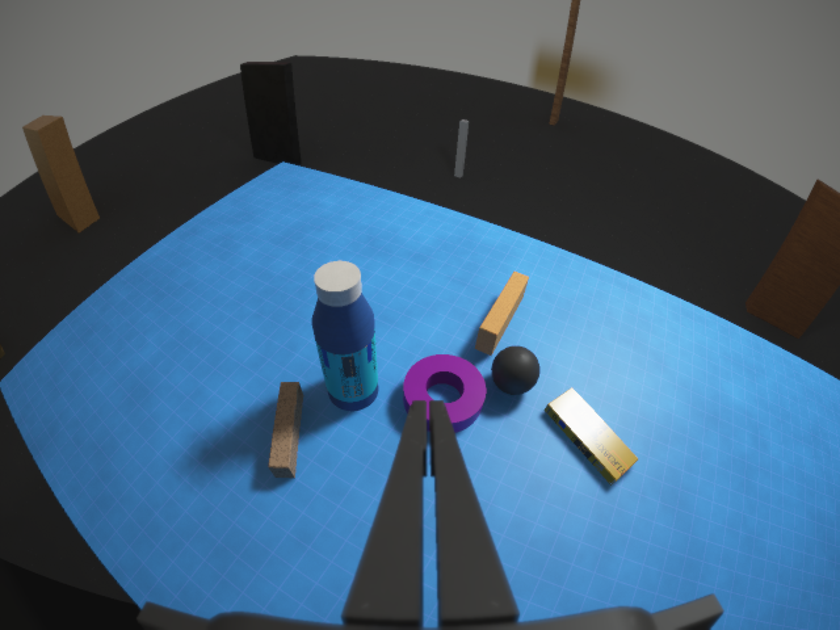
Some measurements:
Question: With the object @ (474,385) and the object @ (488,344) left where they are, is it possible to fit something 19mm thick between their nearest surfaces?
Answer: Yep

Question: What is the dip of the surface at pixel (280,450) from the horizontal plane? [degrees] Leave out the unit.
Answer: 0

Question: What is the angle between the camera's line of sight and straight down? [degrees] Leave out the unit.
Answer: 44

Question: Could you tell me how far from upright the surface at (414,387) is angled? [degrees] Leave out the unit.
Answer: 90

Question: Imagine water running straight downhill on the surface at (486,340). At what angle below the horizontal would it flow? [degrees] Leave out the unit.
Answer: 90

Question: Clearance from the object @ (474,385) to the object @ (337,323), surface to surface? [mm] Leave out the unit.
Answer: 22

